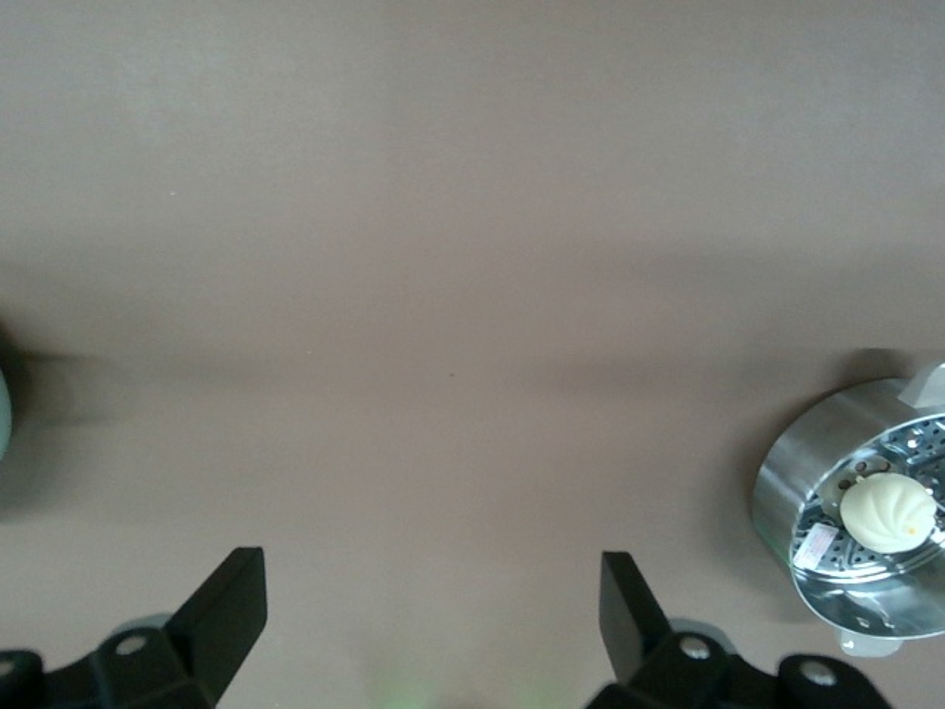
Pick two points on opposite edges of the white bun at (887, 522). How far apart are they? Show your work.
Actual size ~ 7.7 cm
Opposite edges: (887, 473), (887, 553)
Size in pixels = 553 - 473 = 80 px
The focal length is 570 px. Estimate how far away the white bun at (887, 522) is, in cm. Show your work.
Depth = focal length * actual size / size in pixels = 570 * 7.7 / 80 = 54.9 cm
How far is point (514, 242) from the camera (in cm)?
49.1
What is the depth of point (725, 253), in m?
0.50
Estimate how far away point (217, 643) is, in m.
0.12
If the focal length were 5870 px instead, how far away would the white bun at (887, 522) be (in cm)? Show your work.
Depth = focal length * actual size / size in pixels = 5870 * 7.7 / 80 = 565.0 cm
